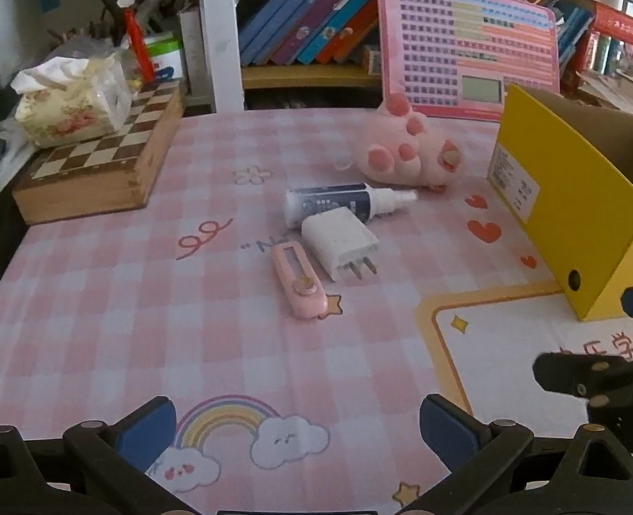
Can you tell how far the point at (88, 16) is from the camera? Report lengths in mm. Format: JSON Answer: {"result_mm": 621}
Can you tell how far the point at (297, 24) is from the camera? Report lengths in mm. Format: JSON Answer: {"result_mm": 557}
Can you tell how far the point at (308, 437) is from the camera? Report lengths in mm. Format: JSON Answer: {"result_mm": 215}
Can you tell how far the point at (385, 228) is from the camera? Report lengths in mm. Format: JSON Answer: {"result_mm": 355}
